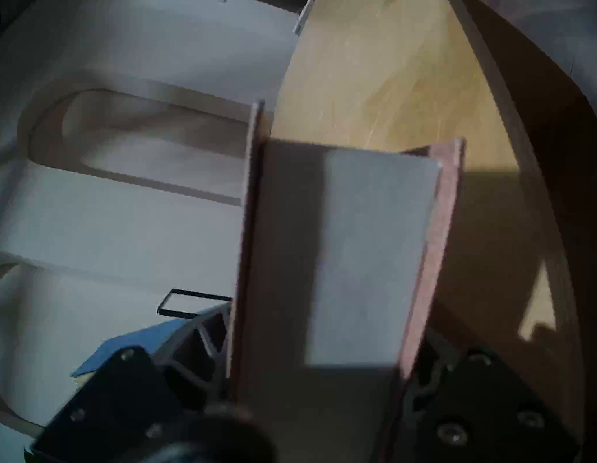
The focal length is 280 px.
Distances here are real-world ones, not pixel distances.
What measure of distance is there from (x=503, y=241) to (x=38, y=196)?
1.83m

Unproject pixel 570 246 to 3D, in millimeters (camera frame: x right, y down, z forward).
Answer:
(705, 43, 605)

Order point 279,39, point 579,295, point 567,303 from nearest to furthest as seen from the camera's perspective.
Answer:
point 567,303, point 579,295, point 279,39

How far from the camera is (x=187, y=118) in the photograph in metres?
1.92

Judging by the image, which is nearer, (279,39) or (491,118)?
(491,118)

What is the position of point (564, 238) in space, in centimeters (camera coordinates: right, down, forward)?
(70.2, 2.0, 62.3)

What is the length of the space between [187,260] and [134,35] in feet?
5.81

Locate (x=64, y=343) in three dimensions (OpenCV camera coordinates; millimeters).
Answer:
(-1157, 551, 1223)

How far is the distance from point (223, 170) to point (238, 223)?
1.670 ft

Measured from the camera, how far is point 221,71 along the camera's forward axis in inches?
76.10

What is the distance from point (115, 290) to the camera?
1.39m

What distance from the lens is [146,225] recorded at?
54.88 inches

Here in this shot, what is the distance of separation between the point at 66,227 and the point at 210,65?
1442 millimetres

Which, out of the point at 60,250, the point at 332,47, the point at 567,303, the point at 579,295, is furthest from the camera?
the point at 60,250

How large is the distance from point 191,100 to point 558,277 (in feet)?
7.17

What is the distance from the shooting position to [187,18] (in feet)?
6.72

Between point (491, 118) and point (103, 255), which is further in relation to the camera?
point (103, 255)

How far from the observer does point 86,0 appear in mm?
1822

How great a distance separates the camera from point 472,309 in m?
0.10

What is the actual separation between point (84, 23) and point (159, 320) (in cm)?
225.5

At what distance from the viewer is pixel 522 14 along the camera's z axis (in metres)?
0.79

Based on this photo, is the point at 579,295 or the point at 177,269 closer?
the point at 579,295

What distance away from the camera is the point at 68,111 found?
5.440 ft
